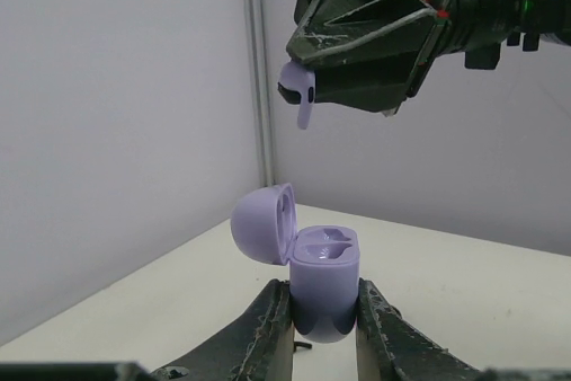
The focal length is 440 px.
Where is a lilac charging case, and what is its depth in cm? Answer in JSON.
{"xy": [320, 255], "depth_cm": 12.6}
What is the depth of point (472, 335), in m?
0.534
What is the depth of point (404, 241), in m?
0.758
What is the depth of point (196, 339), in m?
0.539
